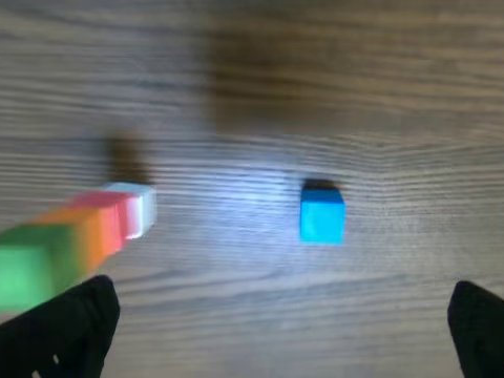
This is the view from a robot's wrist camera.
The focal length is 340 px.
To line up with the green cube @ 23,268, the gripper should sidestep left.
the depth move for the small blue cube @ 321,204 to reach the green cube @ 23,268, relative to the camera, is closer
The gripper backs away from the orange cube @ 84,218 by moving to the right.
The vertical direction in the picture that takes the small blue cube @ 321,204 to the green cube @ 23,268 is down.
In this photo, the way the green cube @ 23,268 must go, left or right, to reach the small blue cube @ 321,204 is right.
